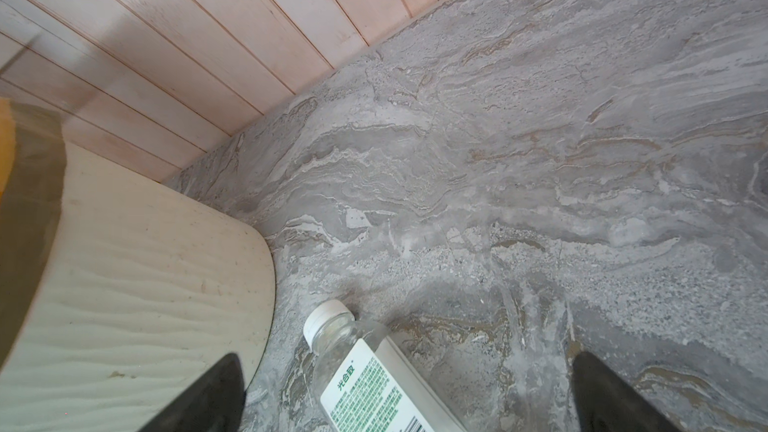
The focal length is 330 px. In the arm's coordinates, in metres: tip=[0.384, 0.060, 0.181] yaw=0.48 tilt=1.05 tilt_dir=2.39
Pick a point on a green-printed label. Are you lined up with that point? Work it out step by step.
Green-printed label: pixel (391, 410)
Where the gripper would land if lowered vertically: (525, 371)
Offset right in the picture ≈ -0.080 m
Offset up in the picture ≈ -0.021 m
Picture right, in the arm's axes = (cos(yaw), sin(yaw)) = (cos(0.48), sin(0.48)) = (0.887, 0.462)
Picture up, in the arm's axes = (-sin(yaw), cos(yaw)) = (-0.462, 0.887)
Move = offset right × picture right + offset up × picture up = -0.080 × (0.887, 0.462) + (-0.021) × (-0.462, 0.887) = (-0.061, -0.056) m
Target = tip + move = (0.384, 0.060) + (-0.061, -0.056) = (0.323, 0.004) m
Distance to move = √((-0.061)² + (-0.056)²) = 0.083 m
Lined up (within 0.02 m)? 0.083 ≥ 0.02, so no
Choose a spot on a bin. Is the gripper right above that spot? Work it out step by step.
Bin: pixel (108, 302)
Where the gripper would land if lowered vertically: (525, 371)
Offset right in the picture ≈ -0.232 m
Offset up in the picture ≈ 0.040 m
Picture right, in the arm's axes = (cos(yaw), sin(yaw)) = (cos(0.48), sin(0.48)) = (0.887, 0.462)
Picture up, in the arm's axes = (-sin(yaw), cos(yaw)) = (-0.462, 0.887)
Move = offset right × picture right + offset up × picture up = -0.232 × (0.887, 0.462) + 0.040 × (-0.462, 0.887) = (-0.224, -0.072) m
Target = tip + move = (0.384, 0.060) + (-0.224, -0.072) = (0.160, -0.012) m
Distance to move = √((-0.224)² + (-0.072)²) = 0.235 m
Lined up (within 0.02 m)? 0.235 ≥ 0.02, so no
